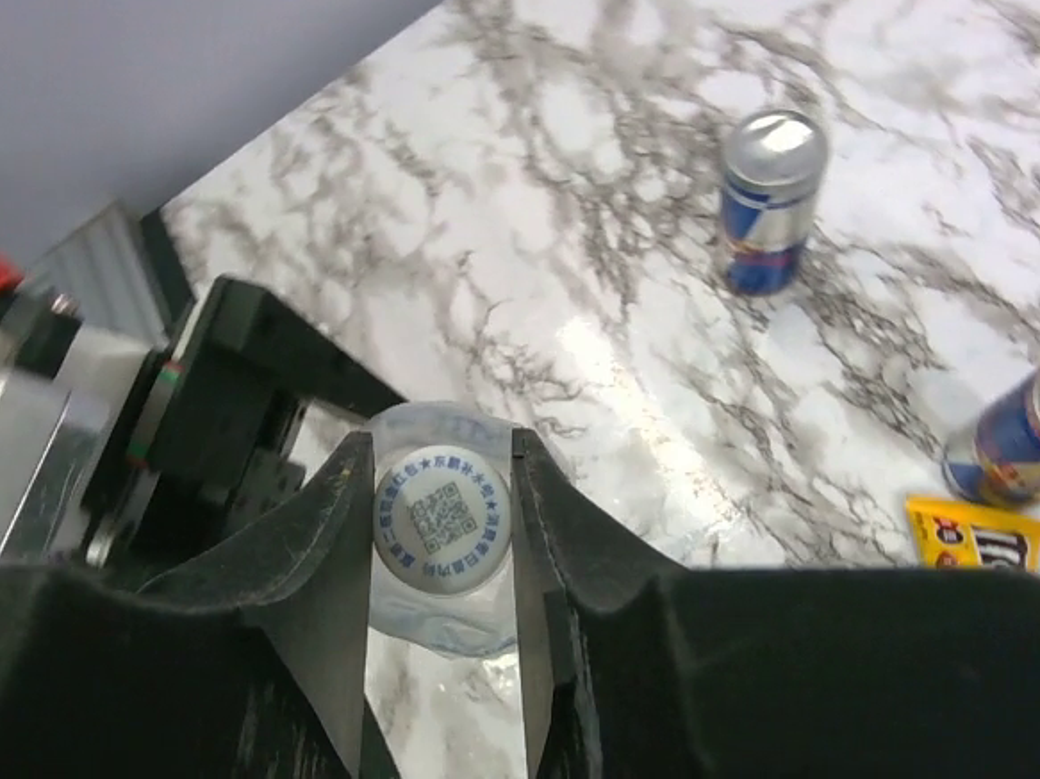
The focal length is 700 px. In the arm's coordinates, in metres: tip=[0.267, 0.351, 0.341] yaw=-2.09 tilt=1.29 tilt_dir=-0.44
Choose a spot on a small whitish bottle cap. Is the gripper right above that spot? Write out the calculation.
Small whitish bottle cap: at (441, 528)
Going straight down, the gripper lands at: (447, 447)
Offset right in the picture ≈ 0.003 m
Offset up in the picture ≈ -0.019 m
Picture right, in the arm's axes = (cos(yaw), sin(yaw)) = (cos(-2.09), sin(-2.09)) = (-0.496, -0.868)
Picture up, in the arm's axes = (-sin(yaw), cos(yaw)) = (0.868, -0.496)
Move = offset right × picture right + offset up × picture up = 0.003 × (-0.496, -0.868) + (-0.019) × (0.868, -0.496) = (-0.018, 0.007) m
New position = tip + move = (0.267, 0.351) + (-0.018, 0.007) = (0.249, 0.358) m
Distance to move = √((-0.018)² + 0.007²) = 0.019 m
Lined up (within 0.02 m)? 0.019 < 0.02, so yes
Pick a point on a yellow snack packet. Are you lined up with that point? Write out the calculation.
Yellow snack packet: at (957, 533)
Going straight down, the gripper lands at: (447, 447)
Offset right in the picture ≈ 0.192 m
Offset up in the picture ≈ 0.015 m, ignoring height (the point only appears below the landing spot because of the viewpoint)
Picture right, in the arm's axes = (cos(yaw), sin(yaw)) = (cos(-2.09), sin(-2.09)) = (-0.496, -0.868)
Picture up, in the arm's axes = (-sin(yaw), cos(yaw)) = (0.868, -0.496)
Move = offset right × picture right + offset up × picture up = 0.192 × (-0.496, -0.868) + 0.015 × (0.868, -0.496) = (-0.082, -0.174) m
New position = tip + move = (0.267, 0.351) + (-0.082, -0.174) = (0.185, 0.177) m
Distance to move = √((-0.082)² + (-0.174)²) = 0.192 m
Lined up (within 0.02 m)? 0.192 ≥ 0.02, so no
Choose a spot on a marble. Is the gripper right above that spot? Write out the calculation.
Marble: at (484, 209)
Going straight down, the gripper lands at: (447, 447)
Offset right in the picture ≈ -0.071 m, ignoring height (the point only appears right of the landing spot because of the viewpoint)
Offset up in the picture ≈ 0.285 m
Picture right, in the arm's axes = (cos(yaw), sin(yaw)) = (cos(-2.09), sin(-2.09)) = (-0.496, -0.868)
Picture up, in the arm's axes = (-sin(yaw), cos(yaw)) = (0.868, -0.496)
Move = offset right × picture right + offset up × picture up = -0.071 × (-0.496, -0.868) + 0.285 × (0.868, -0.496) = (0.283, -0.080) m
New position = tip + move = (0.267, 0.351) + (0.283, -0.080) = (0.550, 0.271) m
Distance to move = √(0.283² + (-0.080)²) = 0.294 m
Lined up (within 0.02 m)? 0.294 ≥ 0.02, so no
